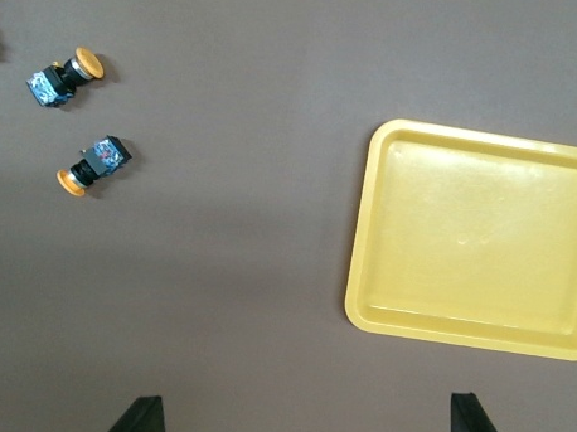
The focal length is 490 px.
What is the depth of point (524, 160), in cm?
60.4
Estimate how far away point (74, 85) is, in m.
0.573
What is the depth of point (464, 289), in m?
0.630
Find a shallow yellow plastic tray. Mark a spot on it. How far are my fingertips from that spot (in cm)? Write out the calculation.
Where the fingertips would meet: pixel (308, 403), depth ≈ 16.4 cm
Shallow yellow plastic tray: pixel (490, 242), depth ≈ 62.1 cm
Forward = object depth - fingertip depth = 62.1 - 16.4 = 45.7 cm
Right of the fingertips ≈ 20.2 cm
Down from the fingertips ≈ -3.9 cm
Straight-line distance = sqrt(forward^2 + right^2 + down^2) = sqrt(45.7^2 + 20.2^2 + (-3.9)^2) = 50.1 cm
